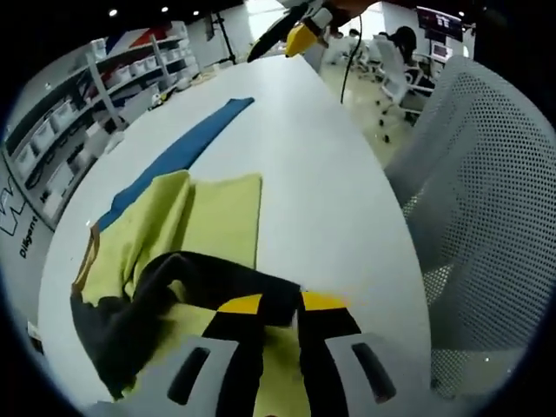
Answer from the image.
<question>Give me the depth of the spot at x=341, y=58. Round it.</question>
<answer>Close to 131 in.</answer>
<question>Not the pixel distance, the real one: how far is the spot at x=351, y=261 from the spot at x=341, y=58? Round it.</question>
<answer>Approximately 204 in.</answer>
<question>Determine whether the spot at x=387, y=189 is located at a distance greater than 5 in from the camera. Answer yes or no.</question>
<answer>yes</answer>
